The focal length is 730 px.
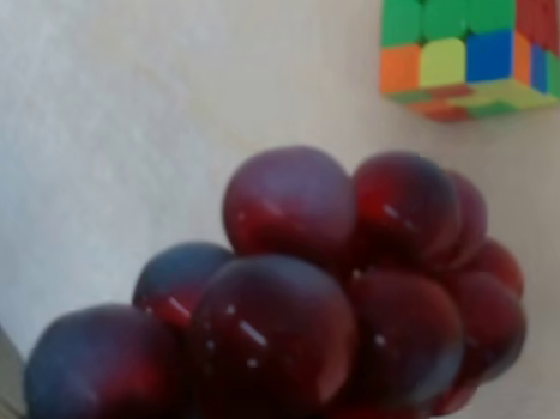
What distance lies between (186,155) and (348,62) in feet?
0.420

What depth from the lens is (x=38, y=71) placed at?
1.880 ft

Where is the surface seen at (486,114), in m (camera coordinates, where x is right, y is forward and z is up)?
(0.091, 0.327, 0.042)

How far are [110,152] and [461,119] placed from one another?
0.866 feet

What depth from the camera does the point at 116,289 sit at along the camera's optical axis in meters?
0.504

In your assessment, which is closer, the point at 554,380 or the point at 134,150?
the point at 554,380

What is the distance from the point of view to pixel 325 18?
0.395 m

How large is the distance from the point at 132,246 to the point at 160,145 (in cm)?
7.1

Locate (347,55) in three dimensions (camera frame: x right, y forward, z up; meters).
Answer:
(0.035, 0.385, 0.080)

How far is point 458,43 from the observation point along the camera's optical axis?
0.281 m

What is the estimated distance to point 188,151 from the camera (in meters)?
0.460

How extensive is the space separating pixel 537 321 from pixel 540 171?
0.064 m

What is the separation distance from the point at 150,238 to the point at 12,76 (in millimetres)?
218

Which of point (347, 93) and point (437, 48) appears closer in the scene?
point (437, 48)

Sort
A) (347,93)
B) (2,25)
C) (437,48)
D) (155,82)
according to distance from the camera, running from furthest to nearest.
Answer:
(2,25), (155,82), (347,93), (437,48)

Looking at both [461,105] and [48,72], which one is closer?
[461,105]

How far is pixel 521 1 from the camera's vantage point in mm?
276

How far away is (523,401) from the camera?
318 mm

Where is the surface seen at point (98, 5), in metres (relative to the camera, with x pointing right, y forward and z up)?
(-0.128, 0.527, 0.144)

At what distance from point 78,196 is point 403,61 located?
0.314 metres

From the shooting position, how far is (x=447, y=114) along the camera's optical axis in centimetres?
32.8

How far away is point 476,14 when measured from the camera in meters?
0.278

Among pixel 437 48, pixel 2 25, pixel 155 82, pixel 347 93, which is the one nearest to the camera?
pixel 437 48
